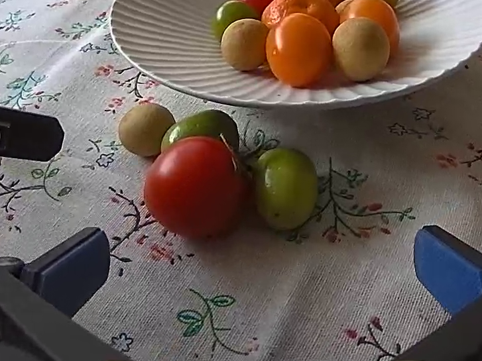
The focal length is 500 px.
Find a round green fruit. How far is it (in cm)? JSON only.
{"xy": [285, 176], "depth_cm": 18.7}
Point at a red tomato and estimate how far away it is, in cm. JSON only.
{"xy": [197, 185], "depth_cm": 17.8}
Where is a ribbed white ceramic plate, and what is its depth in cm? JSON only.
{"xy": [164, 12], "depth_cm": 28.2}
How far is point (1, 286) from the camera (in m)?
0.075
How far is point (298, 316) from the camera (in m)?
0.164
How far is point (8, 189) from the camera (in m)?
0.220
